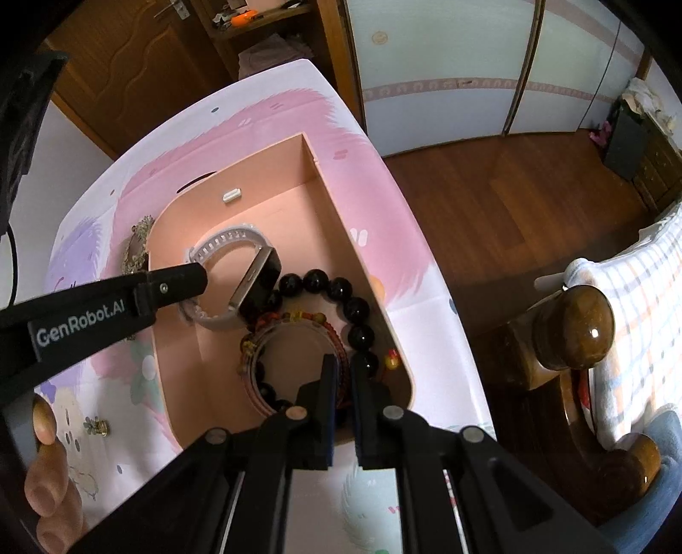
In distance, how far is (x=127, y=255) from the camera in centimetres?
21.3

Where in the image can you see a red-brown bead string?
(299, 320)

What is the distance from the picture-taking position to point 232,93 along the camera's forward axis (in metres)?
0.285

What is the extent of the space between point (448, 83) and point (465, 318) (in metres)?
0.866

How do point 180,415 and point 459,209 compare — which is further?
point 459,209

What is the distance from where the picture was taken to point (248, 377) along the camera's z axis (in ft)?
0.431

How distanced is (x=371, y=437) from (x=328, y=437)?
0.041 feet

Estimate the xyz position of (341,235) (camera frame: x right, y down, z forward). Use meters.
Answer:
(0.000, -0.036, 0.160)

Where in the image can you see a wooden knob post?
(571, 328)

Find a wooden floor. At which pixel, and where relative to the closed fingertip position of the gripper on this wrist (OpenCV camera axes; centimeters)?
(512,179), offset (76.3, -54.8, 77.9)

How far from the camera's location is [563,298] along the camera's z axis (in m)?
0.253

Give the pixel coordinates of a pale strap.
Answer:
(239, 273)

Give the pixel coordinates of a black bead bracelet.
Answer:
[341, 294]

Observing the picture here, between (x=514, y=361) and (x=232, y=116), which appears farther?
(x=514, y=361)

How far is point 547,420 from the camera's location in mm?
596

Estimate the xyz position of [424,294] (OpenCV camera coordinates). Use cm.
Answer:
(5.0, 0.1, 15.3)

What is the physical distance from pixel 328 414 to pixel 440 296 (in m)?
0.104

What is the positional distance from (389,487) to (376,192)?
19.9 cm

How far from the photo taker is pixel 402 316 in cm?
15.2

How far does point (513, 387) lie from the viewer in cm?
34.8

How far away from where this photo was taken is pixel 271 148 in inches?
5.99

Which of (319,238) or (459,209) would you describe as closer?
(319,238)
